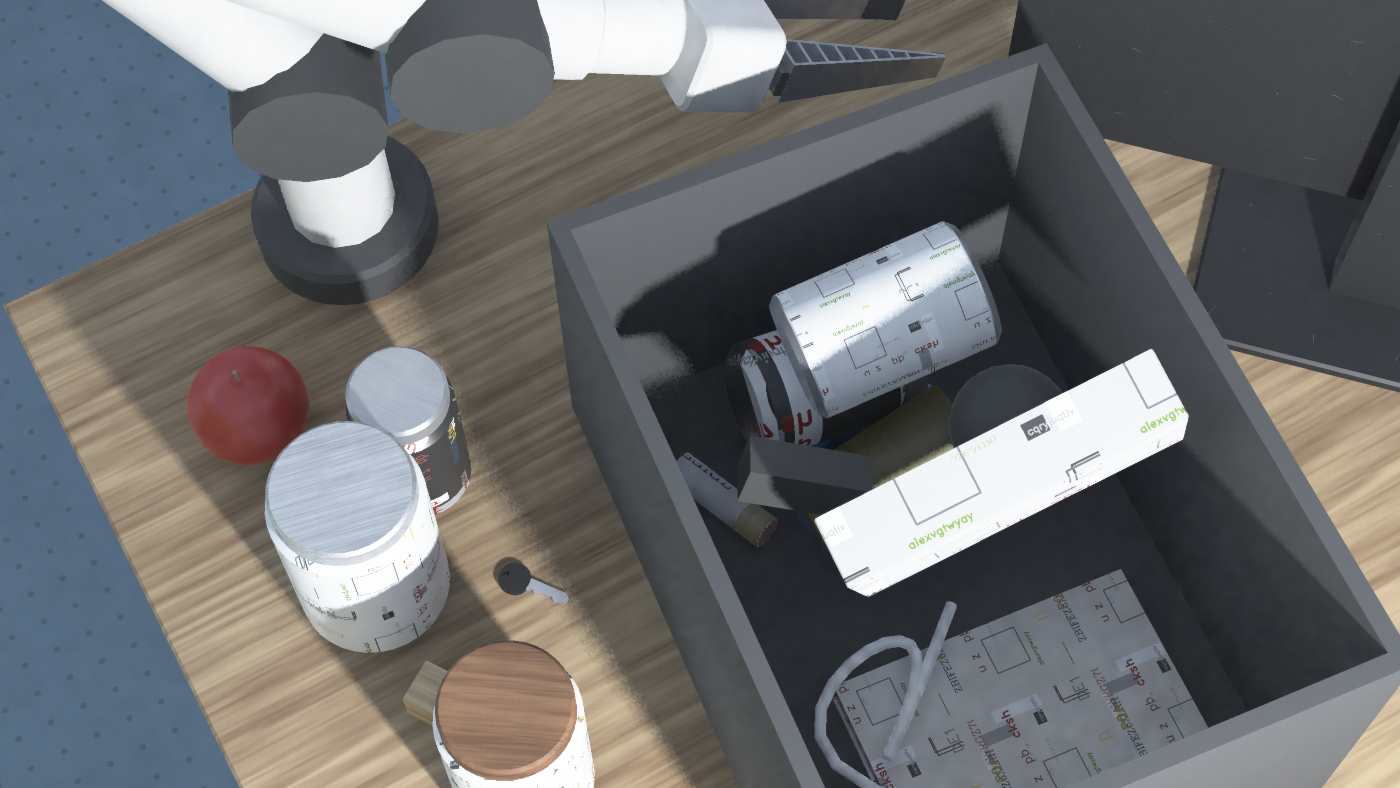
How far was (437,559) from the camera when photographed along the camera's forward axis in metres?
1.303

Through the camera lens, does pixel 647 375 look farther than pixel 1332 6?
Yes

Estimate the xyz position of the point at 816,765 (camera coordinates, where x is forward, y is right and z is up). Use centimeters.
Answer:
(130.2, 6.7, -21.4)

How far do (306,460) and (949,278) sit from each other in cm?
36.5

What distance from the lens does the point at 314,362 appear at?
56.31 inches

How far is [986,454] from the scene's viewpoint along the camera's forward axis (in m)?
1.125

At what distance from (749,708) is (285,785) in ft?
1.035

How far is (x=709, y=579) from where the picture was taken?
3.679ft

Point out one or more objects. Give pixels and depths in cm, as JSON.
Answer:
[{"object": "key", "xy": [525, 582], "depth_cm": 135.6}, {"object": "box", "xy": [1005, 475], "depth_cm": 112.2}]

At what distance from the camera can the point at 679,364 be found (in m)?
1.400

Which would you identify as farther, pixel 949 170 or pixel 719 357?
pixel 719 357

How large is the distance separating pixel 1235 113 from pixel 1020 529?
0.917 feet

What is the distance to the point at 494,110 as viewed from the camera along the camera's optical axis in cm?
124.2

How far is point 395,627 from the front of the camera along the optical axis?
130.9 cm

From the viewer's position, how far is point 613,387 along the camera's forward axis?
3.937ft

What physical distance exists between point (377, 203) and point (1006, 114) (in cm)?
39.6

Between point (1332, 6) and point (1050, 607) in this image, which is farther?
point (1050, 607)

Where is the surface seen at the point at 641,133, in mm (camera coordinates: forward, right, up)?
(1507, -39, 174)
